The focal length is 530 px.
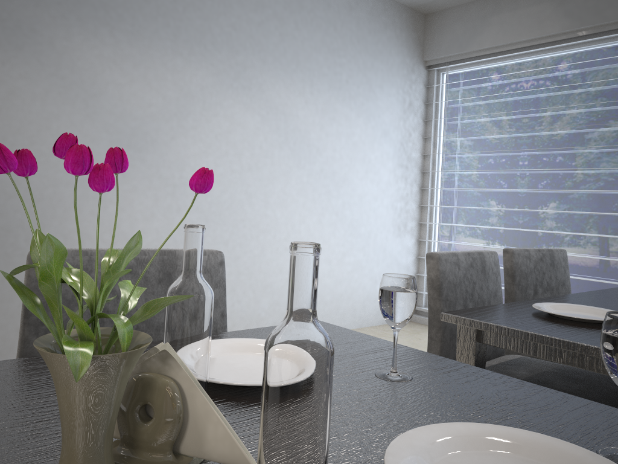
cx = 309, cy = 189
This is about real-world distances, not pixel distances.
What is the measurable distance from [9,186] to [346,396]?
2.26 meters

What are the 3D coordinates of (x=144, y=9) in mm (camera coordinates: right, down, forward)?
(-866, -950, 2810)

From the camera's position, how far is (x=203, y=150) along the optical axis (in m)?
3.05

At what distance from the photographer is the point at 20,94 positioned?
2.43 m

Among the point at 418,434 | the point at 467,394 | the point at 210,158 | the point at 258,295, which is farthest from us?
the point at 258,295

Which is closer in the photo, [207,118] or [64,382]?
[64,382]

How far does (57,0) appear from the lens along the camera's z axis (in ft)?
8.29

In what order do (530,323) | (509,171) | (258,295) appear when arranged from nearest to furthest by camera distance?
(530,323)
(258,295)
(509,171)

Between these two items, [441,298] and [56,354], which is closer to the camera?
[56,354]

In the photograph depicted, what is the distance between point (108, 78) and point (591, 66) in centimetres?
301

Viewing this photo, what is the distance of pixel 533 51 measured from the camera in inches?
149

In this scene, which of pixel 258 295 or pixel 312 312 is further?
pixel 258 295

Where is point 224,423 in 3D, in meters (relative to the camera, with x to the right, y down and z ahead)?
(-0.07, 0.19, 0.44)

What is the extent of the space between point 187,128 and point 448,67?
2.35m

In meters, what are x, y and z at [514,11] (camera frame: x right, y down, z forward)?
(1.46, -1.27, 3.79)

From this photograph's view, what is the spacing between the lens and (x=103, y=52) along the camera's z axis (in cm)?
267

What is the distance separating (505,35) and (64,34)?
290cm

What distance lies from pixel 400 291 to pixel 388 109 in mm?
3500

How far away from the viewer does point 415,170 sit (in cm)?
433

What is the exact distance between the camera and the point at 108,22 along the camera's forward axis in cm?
269

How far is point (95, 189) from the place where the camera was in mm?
392

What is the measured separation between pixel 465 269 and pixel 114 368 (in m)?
1.26

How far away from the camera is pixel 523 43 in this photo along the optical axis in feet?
12.4
